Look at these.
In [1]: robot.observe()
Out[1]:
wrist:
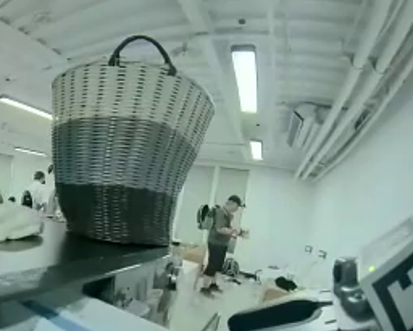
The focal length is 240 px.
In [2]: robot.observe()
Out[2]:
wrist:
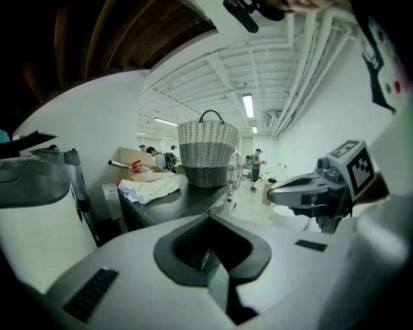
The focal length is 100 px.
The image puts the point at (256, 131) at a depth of three thousand eight hundred six millimetres.
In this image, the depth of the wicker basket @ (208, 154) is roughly five hundred seventy-five millimetres.
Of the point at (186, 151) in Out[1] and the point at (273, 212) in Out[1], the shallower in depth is the point at (186, 151) in Out[1].
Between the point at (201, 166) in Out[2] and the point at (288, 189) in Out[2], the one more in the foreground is the point at (288, 189) in Out[2].
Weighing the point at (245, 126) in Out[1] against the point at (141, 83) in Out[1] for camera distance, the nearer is the point at (141, 83) in Out[1].
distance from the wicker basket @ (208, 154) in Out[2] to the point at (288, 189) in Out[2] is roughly four hundred seventy-five millimetres
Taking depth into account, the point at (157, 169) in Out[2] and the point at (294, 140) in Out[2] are three thousand five hundred twenty-seven millimetres apart.
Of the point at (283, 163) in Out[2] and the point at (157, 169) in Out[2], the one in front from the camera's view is the point at (157, 169) in Out[2].
